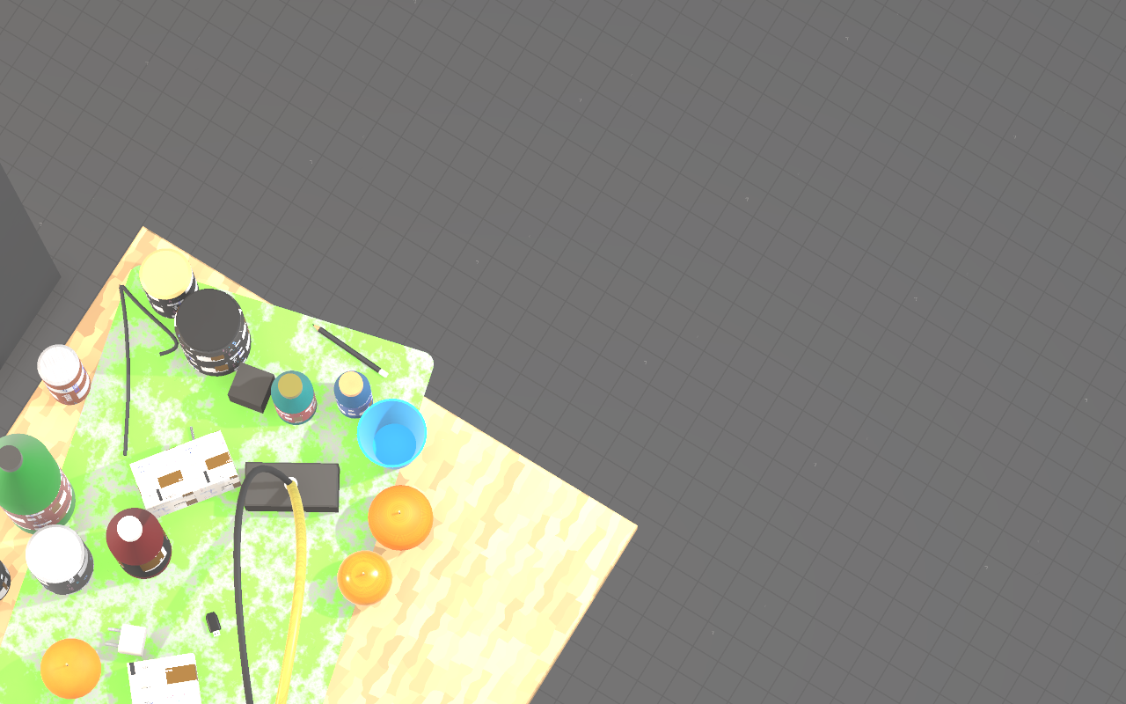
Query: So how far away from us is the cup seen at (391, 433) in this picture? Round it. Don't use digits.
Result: five hundred seven centimetres
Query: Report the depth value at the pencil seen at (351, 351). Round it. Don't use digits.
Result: five hundred eight centimetres
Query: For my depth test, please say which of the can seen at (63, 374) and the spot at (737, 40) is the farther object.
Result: the spot at (737, 40)
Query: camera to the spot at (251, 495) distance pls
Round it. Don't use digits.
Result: five hundred one centimetres
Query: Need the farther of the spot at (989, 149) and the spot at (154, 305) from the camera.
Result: the spot at (989, 149)
